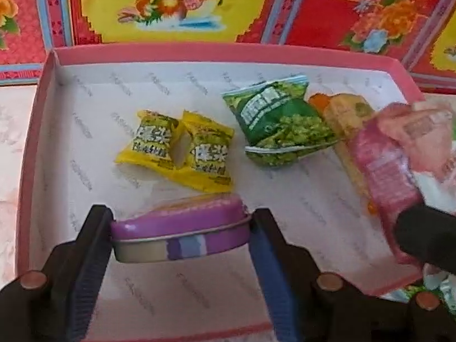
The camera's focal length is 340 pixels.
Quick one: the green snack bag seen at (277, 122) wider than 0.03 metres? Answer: Yep.
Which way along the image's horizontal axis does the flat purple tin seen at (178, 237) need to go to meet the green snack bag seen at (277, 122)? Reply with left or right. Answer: Right.
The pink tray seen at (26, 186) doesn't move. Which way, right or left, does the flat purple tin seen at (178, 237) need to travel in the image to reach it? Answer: Left.
